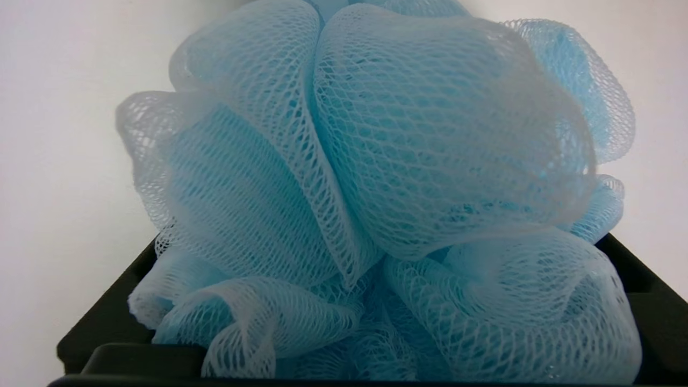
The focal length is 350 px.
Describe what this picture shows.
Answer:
A light blue mesh bath loofah is seen close up by the black parts of a gripper, with a plain white surface behind it.
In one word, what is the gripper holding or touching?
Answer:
Loofah
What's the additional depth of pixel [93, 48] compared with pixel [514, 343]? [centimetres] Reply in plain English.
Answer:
About 8.4 centimeters.
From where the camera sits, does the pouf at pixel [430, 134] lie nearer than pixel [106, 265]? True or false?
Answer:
true
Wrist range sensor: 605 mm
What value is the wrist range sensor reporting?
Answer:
The wrist range sensor reads 605 mm.
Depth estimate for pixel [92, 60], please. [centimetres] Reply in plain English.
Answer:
That's 14.0 centimeters.
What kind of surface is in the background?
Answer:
A plain white surface
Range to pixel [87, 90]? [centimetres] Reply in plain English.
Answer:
It's 14.2 centimeters away.
